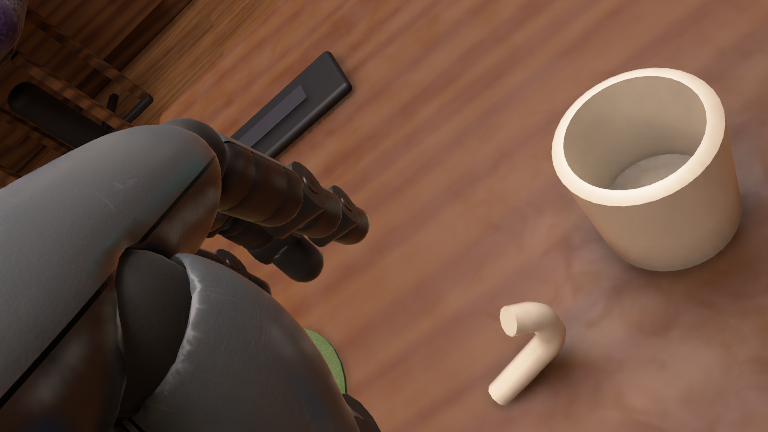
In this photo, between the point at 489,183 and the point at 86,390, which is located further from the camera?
the point at 489,183

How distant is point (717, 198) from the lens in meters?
0.323

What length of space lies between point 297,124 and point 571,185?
0.403 m

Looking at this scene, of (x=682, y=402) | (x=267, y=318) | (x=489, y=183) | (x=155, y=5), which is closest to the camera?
(x=267, y=318)

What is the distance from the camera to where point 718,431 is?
323mm

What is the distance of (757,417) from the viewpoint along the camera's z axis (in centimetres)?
31.6

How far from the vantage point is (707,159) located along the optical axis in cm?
29.7

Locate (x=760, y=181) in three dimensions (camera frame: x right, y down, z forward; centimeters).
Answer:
(24.0, -2.2, 37.1)

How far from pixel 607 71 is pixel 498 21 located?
0.144 meters

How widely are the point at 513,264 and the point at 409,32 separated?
0.329 meters

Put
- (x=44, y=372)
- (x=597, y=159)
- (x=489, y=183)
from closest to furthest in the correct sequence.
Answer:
(x=44, y=372), (x=597, y=159), (x=489, y=183)

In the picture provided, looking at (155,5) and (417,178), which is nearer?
(417,178)

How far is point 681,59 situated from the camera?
44.4 centimetres

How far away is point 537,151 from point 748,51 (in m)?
0.162

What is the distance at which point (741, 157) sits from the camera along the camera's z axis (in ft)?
1.262

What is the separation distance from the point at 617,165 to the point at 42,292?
39.7 cm

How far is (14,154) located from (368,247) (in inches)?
94.39

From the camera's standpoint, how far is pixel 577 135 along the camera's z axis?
0.364 meters

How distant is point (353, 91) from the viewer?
2.170 feet

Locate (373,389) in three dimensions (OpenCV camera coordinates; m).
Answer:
(-0.008, 0.137, 0.462)

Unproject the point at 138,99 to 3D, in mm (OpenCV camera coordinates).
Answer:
(-884, -420, 2100)

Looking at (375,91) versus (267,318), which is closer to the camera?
(267,318)

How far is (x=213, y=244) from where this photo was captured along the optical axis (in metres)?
0.676
